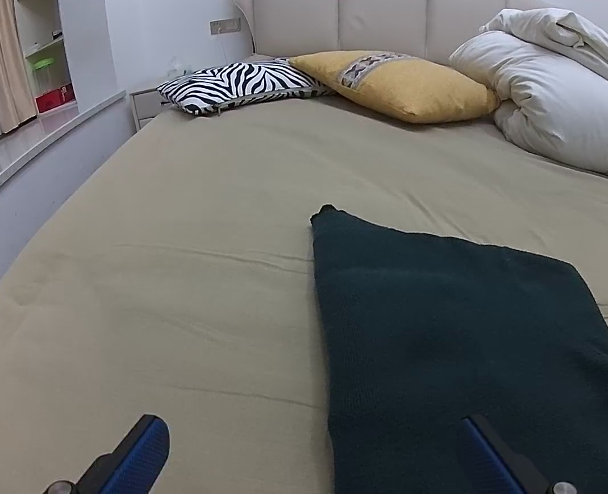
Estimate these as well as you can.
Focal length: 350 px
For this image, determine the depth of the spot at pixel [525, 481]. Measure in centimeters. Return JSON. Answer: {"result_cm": 5.8}
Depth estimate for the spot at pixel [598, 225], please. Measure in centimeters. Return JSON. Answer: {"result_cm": 40.0}
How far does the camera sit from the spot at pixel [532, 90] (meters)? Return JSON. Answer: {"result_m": 0.541}
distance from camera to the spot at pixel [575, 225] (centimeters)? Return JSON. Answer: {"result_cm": 39.1}
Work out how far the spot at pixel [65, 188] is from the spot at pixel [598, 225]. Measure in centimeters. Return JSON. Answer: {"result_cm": 173.2}
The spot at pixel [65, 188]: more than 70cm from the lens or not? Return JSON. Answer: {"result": true}
